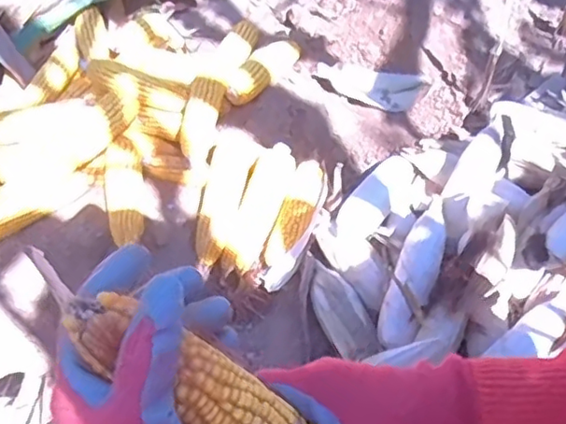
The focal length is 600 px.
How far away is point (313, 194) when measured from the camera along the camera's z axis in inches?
34.68

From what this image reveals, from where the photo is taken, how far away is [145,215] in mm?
888

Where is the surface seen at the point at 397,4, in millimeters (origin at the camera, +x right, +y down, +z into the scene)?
(214, -389, 1129)

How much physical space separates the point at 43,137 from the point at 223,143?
11.57 inches

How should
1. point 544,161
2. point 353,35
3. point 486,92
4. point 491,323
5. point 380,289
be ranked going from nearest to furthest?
point 491,323 → point 380,289 → point 544,161 → point 486,92 → point 353,35

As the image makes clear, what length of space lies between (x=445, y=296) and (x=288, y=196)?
271 millimetres

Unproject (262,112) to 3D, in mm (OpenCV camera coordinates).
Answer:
(-32, -161, 976)

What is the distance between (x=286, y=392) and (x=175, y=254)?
57.3 cm

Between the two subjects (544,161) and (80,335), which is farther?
(544,161)

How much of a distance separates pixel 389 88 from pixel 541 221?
36.7 centimetres

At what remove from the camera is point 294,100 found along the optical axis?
98.9 centimetres

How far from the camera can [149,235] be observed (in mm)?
884

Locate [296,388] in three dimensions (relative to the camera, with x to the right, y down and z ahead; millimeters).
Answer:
(8, 102, 346)

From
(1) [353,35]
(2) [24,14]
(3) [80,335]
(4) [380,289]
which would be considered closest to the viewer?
(3) [80,335]

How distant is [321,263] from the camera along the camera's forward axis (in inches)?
33.85

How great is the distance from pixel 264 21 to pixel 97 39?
342 millimetres

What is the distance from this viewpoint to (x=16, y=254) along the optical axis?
872 millimetres

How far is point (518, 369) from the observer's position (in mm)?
336

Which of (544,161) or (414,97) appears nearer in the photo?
(544,161)

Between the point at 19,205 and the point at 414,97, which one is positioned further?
the point at 414,97

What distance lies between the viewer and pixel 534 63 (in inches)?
43.27

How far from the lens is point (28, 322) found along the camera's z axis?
0.84 meters

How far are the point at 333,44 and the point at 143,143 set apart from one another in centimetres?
40.1
